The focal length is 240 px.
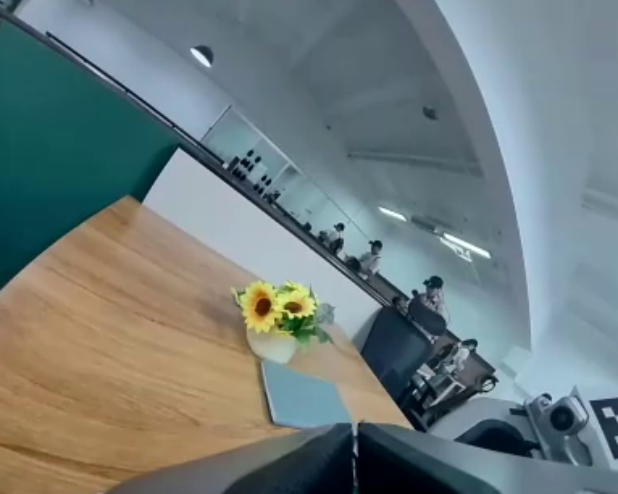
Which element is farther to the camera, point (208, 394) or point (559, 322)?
point (559, 322)

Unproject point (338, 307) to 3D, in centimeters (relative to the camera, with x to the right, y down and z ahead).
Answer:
(13.1, 28.0, 110.4)

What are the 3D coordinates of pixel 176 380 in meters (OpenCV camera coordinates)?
(-0.191, 0.172, 0.293)

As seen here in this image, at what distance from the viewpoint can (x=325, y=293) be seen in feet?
3.457

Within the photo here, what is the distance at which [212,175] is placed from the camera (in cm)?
77.0

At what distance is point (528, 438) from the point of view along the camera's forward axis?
0.090 metres

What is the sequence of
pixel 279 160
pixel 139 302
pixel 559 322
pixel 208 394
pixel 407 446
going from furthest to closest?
pixel 279 160 > pixel 559 322 > pixel 139 302 > pixel 208 394 > pixel 407 446

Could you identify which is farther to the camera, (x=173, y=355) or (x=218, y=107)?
(x=218, y=107)

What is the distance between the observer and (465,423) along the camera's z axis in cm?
10.8

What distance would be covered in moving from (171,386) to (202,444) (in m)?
0.089

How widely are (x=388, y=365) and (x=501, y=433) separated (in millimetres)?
1209

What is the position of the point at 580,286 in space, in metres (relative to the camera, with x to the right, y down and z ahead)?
(3.383, 0.297, 1.916)

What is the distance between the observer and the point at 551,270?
192.1cm

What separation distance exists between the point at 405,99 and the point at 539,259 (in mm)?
2510

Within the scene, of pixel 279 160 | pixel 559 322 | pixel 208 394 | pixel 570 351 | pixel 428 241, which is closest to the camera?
pixel 208 394

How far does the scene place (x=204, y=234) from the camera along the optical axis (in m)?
0.815

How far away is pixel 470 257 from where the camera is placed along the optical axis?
12.580 feet

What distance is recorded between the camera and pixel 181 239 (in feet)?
2.346

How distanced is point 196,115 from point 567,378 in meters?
7.944

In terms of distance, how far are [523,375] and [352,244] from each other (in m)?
3.887

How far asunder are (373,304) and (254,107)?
5.015 metres

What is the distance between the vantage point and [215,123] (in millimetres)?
5070

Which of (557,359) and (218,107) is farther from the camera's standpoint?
(218,107)
